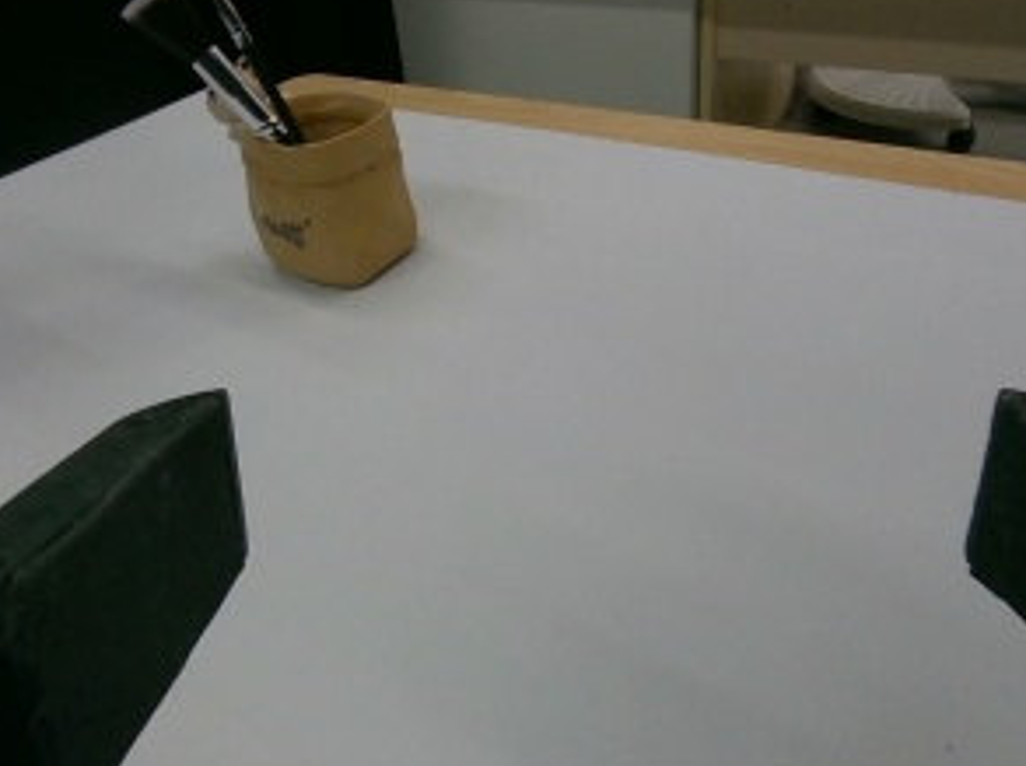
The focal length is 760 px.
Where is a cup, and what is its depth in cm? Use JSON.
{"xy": [327, 183], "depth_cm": 34.9}
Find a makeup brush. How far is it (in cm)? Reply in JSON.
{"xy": [162, 15], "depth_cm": 31.3}
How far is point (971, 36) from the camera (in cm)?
125.6
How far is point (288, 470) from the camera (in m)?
0.286
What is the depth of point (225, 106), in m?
0.346
